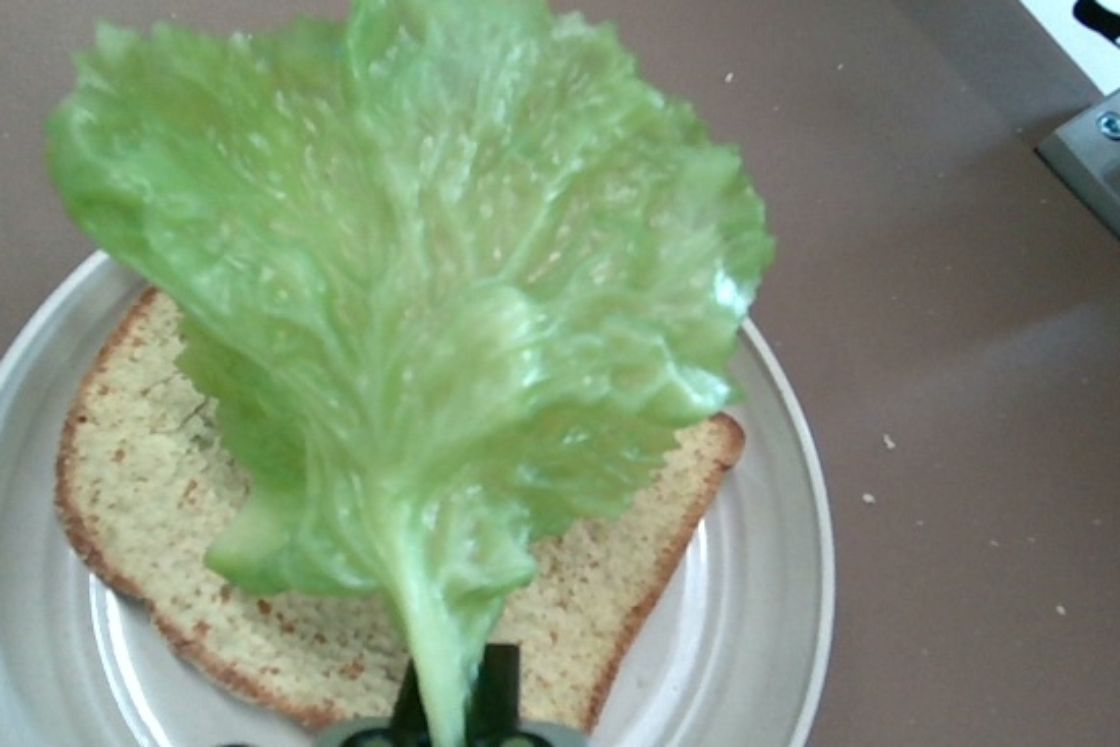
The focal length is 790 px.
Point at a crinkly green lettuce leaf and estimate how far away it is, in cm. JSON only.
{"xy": [426, 300], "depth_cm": 12.0}
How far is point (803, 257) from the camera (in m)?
0.246
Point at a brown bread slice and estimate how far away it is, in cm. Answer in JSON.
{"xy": [153, 485], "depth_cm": 17.4}
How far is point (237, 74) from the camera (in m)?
0.119
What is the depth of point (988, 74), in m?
0.281
